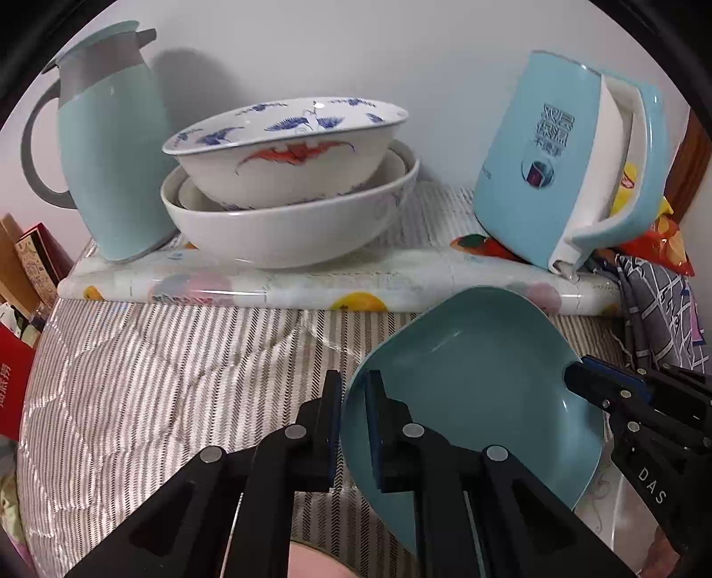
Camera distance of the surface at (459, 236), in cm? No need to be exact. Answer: approx. 24 centimetres
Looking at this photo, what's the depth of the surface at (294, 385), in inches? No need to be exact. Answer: approx. 6 inches
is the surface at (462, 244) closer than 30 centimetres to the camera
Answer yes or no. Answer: yes
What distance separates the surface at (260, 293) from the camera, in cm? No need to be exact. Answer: approx. 17 centimetres
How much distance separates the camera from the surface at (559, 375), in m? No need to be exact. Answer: approx. 0.13 metres
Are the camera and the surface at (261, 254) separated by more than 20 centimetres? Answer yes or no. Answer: no
